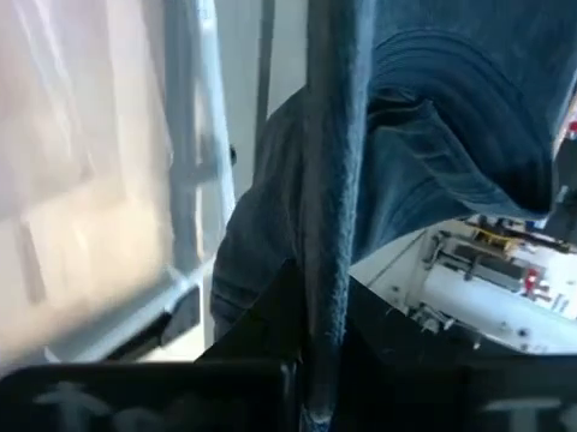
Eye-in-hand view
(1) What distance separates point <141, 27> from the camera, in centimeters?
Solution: 32.4 cm
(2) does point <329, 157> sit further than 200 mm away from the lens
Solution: no
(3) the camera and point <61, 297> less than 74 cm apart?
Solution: yes
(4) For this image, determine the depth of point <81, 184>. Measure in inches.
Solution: 13.0 in
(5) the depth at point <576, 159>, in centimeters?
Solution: 257.2 cm
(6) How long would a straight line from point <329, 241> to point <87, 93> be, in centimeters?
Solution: 30.5 cm
